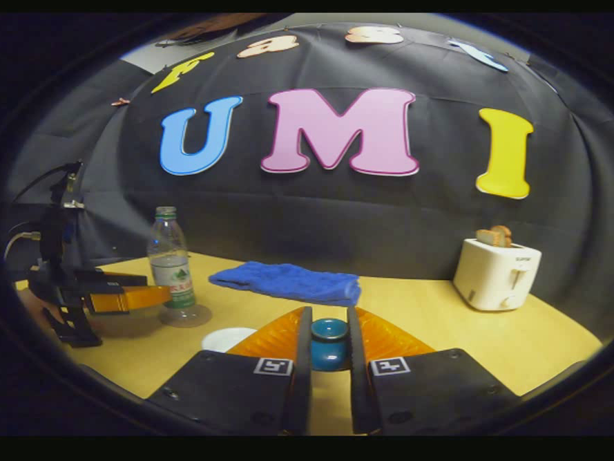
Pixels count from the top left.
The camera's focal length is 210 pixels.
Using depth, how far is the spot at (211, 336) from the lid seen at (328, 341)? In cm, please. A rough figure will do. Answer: 18
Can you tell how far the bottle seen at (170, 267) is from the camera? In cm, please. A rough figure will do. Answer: 24
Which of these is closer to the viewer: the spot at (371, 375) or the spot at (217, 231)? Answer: spot at (371, 375)
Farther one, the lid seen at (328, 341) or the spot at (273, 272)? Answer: spot at (273, 272)
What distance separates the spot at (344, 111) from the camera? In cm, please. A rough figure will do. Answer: 41
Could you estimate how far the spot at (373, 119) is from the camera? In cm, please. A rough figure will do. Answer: 40
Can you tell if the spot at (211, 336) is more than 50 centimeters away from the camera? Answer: nope
